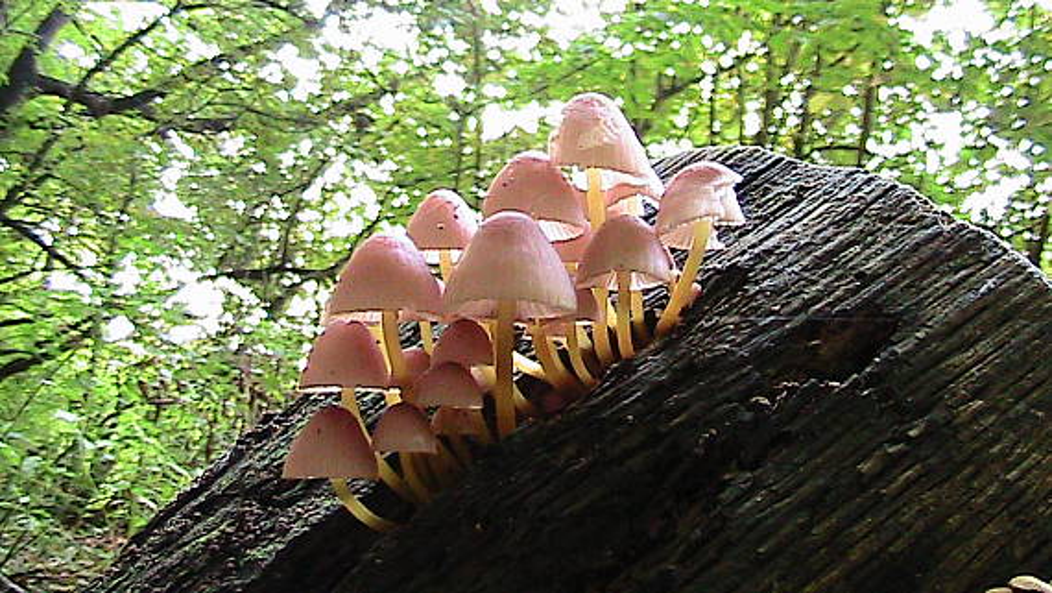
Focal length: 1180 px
### Kindly provide the distance between the tall mushroom located at (597, 154) and the small mushroom located at (508, 290).
A: 0.03 m
B: 0.01 m
A

### Let me know the depth of the mushroom stem located at (504, 368).
A: 0.19 m
B: 0.36 m
C: 0.68 m
D: 1.28 m
A

### what depth is the tall mushroom located at (597, 154) at
A: 0.11 m
B: 0.06 m
C: 0.04 m
D: 0.19 m
D

### How far is the small mushroom located at (508, 290) from where the picture was taken?
A: 0.17 m
B: 0.07 m
C: 0.11 m
D: 0.26 m
A

### How far are the mushroom stem located at (504, 368) and the point at (1038, 392) from each other?
A: 0.04 m
B: 0.02 m
C: 0.08 m
D: 0.16 m
C

